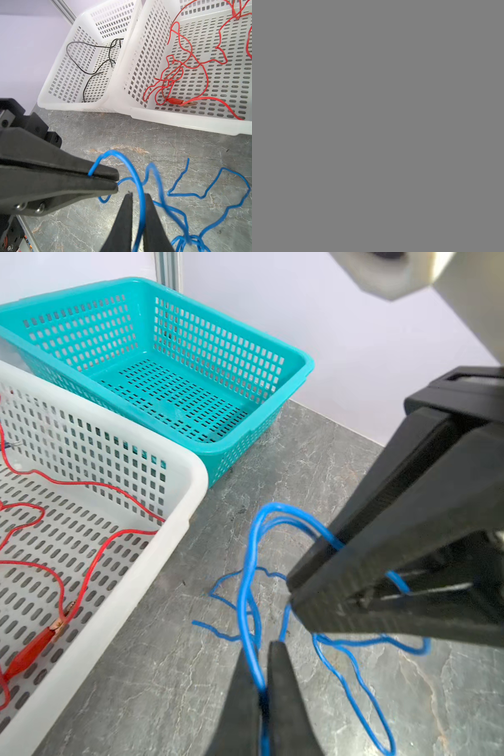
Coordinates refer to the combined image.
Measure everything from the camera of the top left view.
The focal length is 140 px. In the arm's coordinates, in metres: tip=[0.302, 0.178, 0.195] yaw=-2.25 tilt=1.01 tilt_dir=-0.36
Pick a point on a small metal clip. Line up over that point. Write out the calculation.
Small metal clip: pixel (189, 103)
Spot straight below the gripper: (183, 198)
Error right in the picture ~ 0.039 m
Error up in the picture ~ 0.160 m
Picture right, in the arm's axes = (cos(yaw), sin(yaw)) = (cos(-2.25), sin(-2.25)) = (-0.628, -0.778)
Picture up, in the arm's axes = (-sin(yaw), cos(yaw)) = (0.778, -0.628)
Move = error right * picture right + error up * picture up = 0.039 * (-0.628, -0.778) + 0.160 * (0.778, -0.628) = (0.100, -0.131) m
Goal = tip + move = (0.302, 0.178) + (0.100, -0.131) = (0.402, 0.047) m
Distance to move = sqrt(0.100**2 + (-0.131)**2) = 0.165 m
Lined up already (within 0.02 m)? 0.165 >= 0.02, so no
